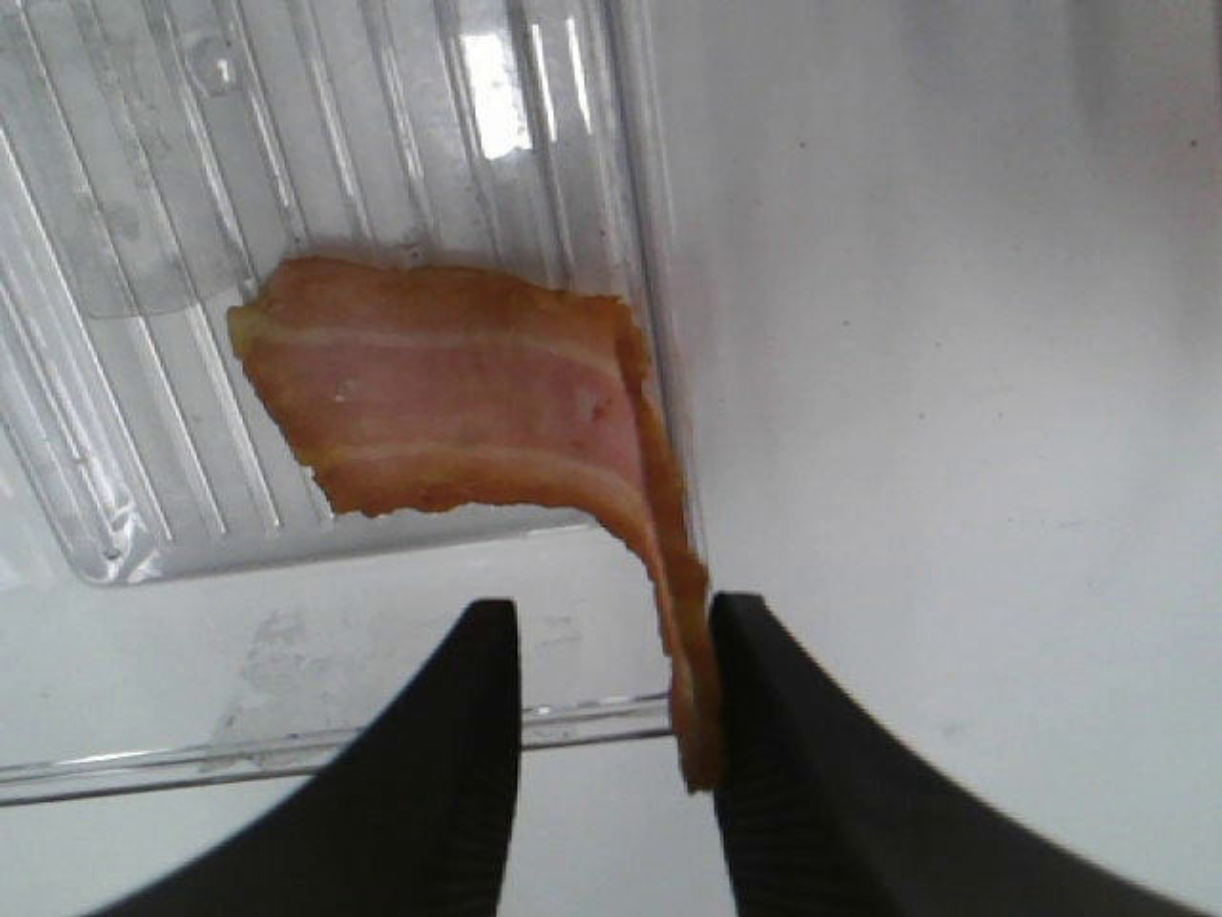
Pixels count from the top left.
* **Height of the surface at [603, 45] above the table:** 0 mm
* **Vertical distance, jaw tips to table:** 65 mm
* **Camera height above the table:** 162 mm
